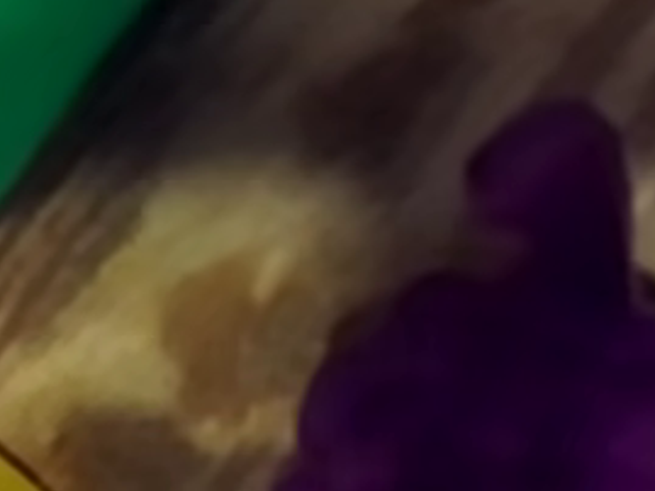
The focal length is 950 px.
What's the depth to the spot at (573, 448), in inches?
3.7 in.
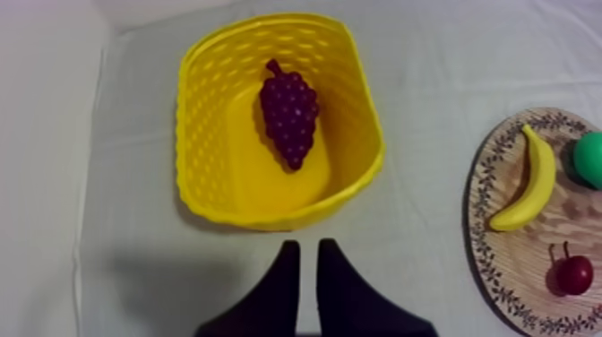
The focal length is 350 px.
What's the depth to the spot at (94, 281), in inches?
15.8 in.
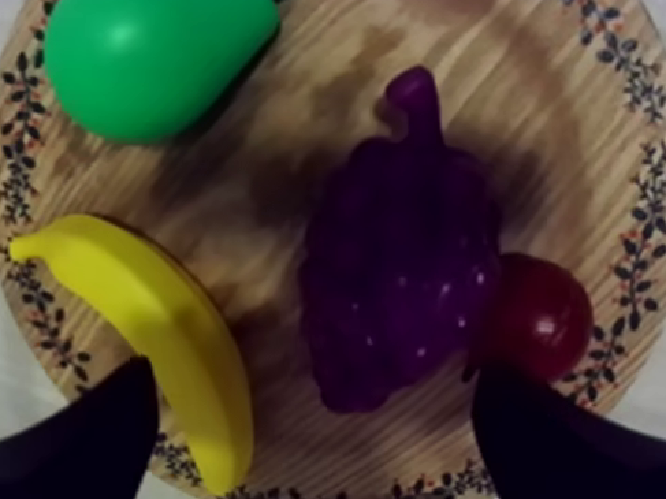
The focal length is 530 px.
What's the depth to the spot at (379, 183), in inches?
6.4 in.
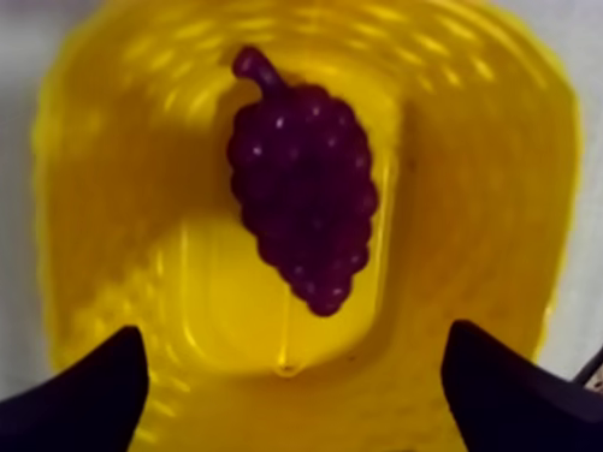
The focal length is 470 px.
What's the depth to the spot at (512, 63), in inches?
6.0 in.
